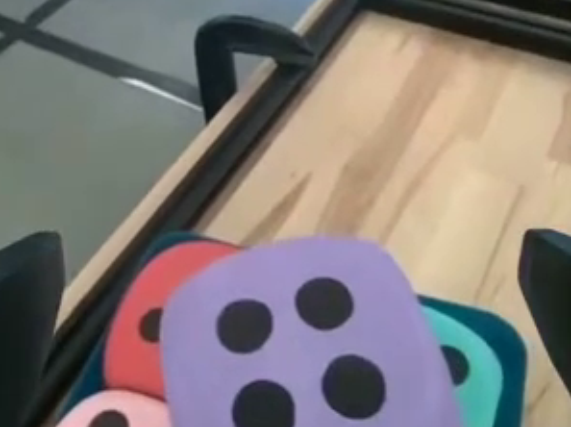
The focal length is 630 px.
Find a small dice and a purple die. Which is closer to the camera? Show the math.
Small dice: at (131, 345), depth: about 27.1 cm
Purple die: at (306, 372), depth: about 17.5 cm
Compare the depths: 17.5 < 27.1
Answer: purple die
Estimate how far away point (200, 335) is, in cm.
18.5
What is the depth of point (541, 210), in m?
0.40
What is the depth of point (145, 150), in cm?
165.2
